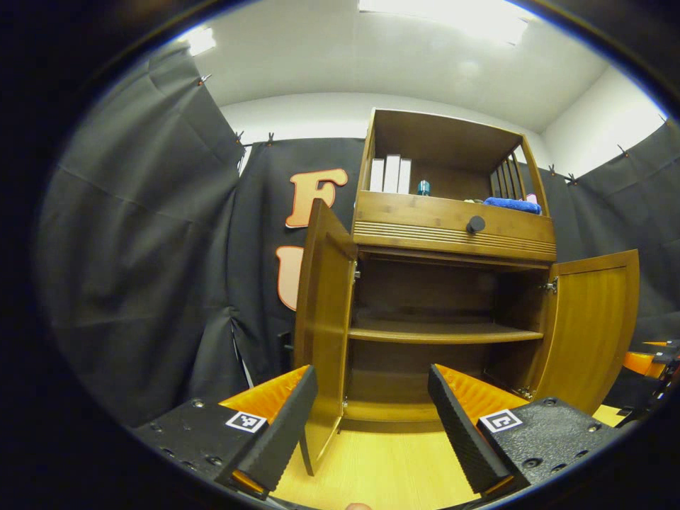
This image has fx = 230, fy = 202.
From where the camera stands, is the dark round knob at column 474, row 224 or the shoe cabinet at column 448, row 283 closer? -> the dark round knob
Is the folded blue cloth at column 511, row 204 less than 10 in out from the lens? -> no
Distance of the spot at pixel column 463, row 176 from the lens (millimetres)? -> 867 mm
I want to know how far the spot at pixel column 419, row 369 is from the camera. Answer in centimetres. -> 72.8 cm
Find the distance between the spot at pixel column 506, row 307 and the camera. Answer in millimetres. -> 622 mm
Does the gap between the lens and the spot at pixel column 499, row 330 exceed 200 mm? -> yes
